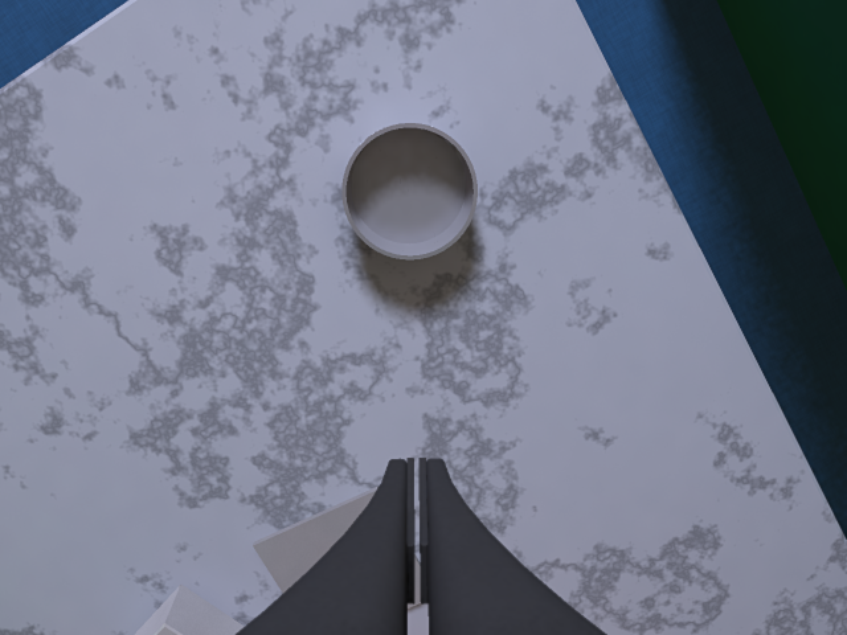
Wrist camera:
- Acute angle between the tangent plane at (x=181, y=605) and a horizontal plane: 89 deg
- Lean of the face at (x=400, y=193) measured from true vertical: 90 deg
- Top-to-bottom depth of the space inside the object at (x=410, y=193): 1.8cm
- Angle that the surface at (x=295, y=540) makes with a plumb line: 90 deg
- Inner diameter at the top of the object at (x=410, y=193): 4.5cm
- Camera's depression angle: 73 deg
